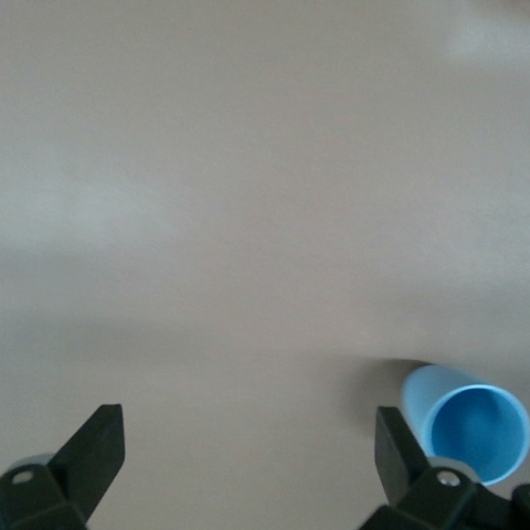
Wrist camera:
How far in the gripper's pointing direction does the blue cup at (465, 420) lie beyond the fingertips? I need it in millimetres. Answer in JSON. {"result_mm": 202}
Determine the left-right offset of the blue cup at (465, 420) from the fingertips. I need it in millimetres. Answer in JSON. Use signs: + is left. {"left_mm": -176}
